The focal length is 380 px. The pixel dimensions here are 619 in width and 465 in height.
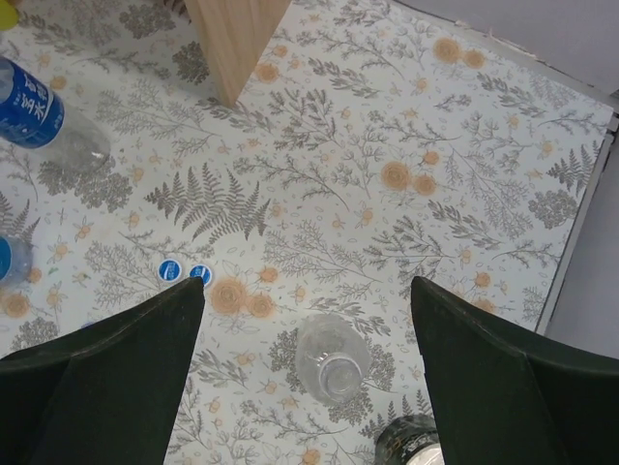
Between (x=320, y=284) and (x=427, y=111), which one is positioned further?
(x=427, y=111)

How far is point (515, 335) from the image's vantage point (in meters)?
0.088

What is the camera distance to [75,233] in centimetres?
46.7

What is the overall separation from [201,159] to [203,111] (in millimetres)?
66

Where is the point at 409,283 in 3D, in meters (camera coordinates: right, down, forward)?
(0.127, 0.059, 0.483)

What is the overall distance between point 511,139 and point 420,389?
14.02 inches

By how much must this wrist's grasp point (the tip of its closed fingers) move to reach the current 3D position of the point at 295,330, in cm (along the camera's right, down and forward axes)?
(-1.6, 9.6, 31.7)

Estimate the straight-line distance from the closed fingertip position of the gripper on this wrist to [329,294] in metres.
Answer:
0.331

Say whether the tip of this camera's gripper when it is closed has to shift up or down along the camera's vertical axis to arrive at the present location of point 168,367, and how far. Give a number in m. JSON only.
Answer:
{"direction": "down", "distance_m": 0.020}

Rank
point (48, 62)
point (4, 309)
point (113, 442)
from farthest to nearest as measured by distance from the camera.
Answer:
point (48, 62)
point (4, 309)
point (113, 442)

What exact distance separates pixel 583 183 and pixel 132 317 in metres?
0.603

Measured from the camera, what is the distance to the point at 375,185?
0.499 meters

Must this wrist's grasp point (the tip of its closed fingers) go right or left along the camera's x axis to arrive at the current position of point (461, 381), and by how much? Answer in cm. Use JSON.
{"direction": "right", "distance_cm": 4.1}

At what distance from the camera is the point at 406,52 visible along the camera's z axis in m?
0.531

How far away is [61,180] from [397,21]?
502 millimetres

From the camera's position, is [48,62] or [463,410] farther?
[48,62]

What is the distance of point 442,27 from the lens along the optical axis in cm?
54.1

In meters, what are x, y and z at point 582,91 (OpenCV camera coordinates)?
(0.395, -0.210, 0.544)

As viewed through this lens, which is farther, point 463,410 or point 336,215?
point 336,215

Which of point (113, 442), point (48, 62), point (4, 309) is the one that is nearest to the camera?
point (113, 442)

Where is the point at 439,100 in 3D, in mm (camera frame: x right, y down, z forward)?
(180, -189, 523)

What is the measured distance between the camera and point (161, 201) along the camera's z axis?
1.574 ft

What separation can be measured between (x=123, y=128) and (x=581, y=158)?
2.045 ft

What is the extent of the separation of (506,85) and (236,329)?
49.7 cm

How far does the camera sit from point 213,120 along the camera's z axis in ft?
1.639

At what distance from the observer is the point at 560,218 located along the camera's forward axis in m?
0.508

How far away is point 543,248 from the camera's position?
501mm
